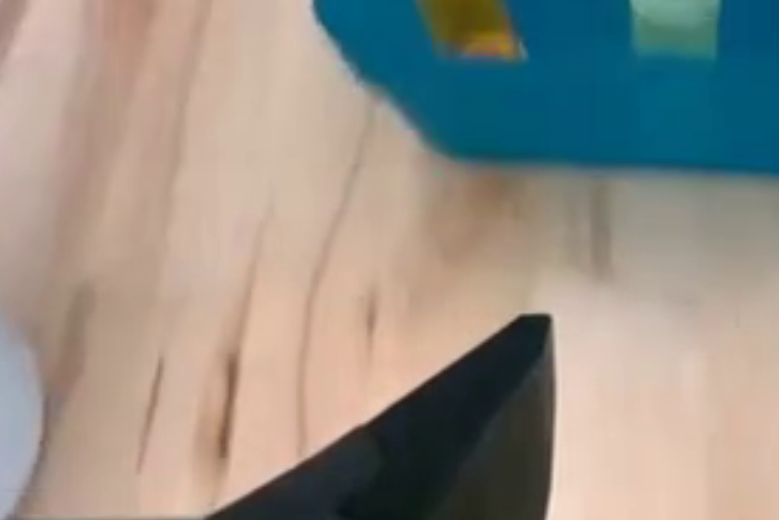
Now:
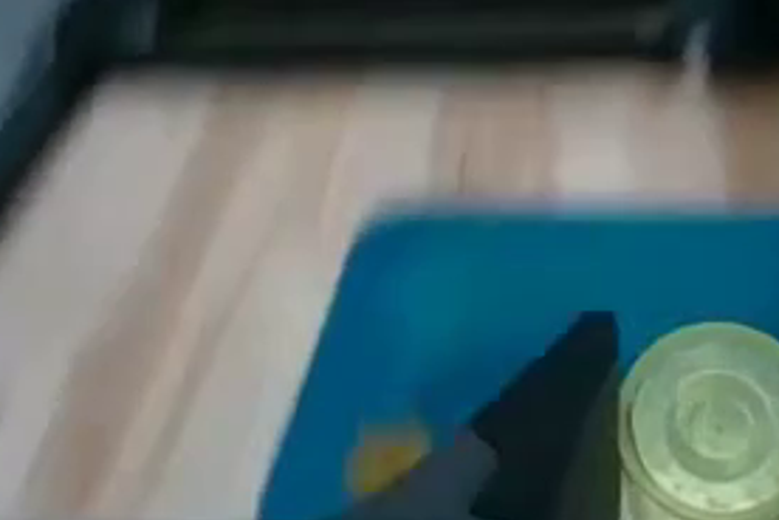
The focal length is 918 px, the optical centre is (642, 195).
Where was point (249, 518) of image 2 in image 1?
[310, 37]
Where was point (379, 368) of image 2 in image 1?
out of view
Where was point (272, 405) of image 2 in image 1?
out of view
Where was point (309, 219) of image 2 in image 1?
out of view
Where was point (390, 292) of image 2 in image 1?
out of view
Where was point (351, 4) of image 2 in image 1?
out of view
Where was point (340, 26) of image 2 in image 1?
out of view
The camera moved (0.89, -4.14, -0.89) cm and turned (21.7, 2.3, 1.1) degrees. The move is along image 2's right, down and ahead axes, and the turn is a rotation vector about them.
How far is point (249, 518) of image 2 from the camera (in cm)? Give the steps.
In image 1: (310, 37)
Lens distortion: small
Corrected for the turn = (310, 37) rotated by (-21.7, -2.3, -1.1) degrees = (265, 396)
Parallax in y = 396 − 518 = -122 px
Pixels from centre = 396 − 195 = 201 px
Depth = (focal length × move down − pixels from centre × move ahead) / parallax = (918 × (-4.14) − 201 × (-0.89)) / (-122) = (-3800.52 − (-178.89)) / (-122) = -3621.63 / (-122) = 29.7 cm
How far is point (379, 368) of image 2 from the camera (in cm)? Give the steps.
In image 1: out of view, so can't triangulate
Depth ≈ 29.8 cm
